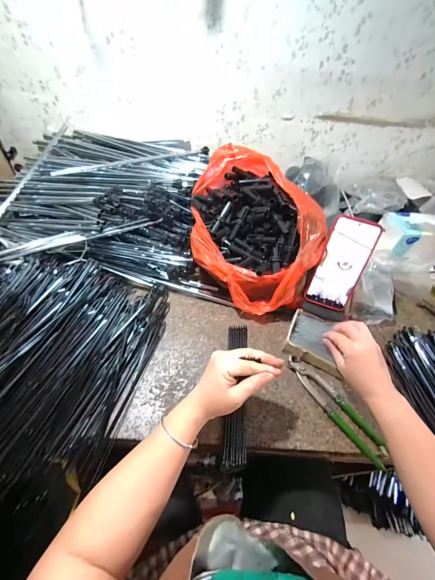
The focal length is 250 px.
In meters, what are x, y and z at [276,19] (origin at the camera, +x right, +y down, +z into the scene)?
(0.114, -0.524, 0.493)

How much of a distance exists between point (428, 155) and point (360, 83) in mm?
290

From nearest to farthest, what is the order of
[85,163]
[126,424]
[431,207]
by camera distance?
1. [126,424]
2. [85,163]
3. [431,207]

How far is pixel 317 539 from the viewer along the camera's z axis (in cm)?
39.9

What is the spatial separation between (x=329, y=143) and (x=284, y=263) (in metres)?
0.413

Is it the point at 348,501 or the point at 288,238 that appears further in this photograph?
the point at 348,501

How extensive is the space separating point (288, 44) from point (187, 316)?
59.3 cm

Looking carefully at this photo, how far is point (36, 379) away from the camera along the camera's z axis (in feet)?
1.258

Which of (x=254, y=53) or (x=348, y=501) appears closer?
(x=254, y=53)

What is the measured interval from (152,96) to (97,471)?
0.750m

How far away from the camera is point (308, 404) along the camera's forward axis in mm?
430

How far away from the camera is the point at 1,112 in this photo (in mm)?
633

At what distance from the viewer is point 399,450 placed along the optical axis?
32.7 cm

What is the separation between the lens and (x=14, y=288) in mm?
428

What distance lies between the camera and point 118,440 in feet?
1.228

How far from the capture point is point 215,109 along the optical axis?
616 mm

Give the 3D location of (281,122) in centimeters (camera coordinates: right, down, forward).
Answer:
(15.9, -41.6, 63.2)

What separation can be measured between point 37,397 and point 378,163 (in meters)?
0.934

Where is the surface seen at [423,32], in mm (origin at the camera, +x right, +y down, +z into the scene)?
(408, -509, 502)

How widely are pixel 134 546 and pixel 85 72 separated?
832mm

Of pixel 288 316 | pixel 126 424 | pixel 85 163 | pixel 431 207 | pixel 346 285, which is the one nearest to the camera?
pixel 126 424

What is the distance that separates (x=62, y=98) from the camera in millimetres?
607
